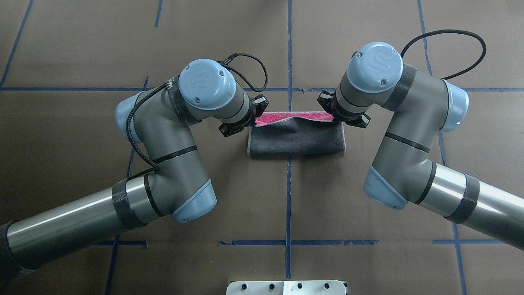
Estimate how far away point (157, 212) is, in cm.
50.6
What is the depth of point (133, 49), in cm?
93.6
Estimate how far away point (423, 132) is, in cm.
49.9
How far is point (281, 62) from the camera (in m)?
0.928
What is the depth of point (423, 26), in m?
0.977
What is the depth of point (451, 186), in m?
0.491
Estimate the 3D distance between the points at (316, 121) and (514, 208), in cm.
46.9
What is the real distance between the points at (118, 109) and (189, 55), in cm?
46.4
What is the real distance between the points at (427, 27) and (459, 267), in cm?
66.8
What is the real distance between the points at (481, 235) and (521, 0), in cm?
75.6
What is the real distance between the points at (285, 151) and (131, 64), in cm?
51.6
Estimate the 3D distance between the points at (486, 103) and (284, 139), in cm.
56.4
